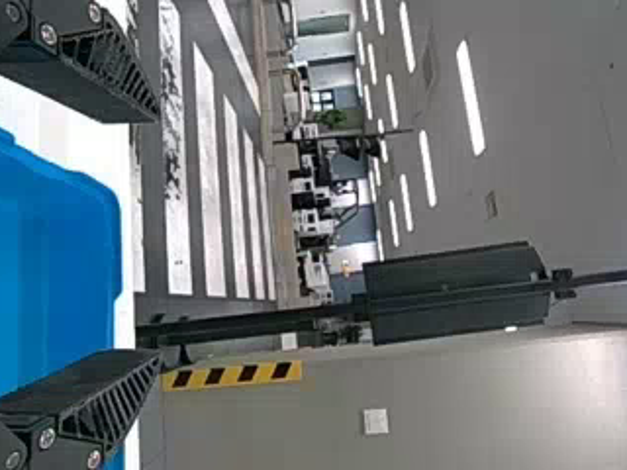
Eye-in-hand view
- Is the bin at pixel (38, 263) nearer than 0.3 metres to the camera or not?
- no
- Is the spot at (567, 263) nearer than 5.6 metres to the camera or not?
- yes
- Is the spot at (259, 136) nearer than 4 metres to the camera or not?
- no
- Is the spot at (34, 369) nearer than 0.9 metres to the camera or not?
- yes
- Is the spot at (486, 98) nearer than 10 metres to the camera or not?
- yes
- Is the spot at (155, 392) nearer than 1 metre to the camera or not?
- no
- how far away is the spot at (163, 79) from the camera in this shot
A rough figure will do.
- 2.9 metres
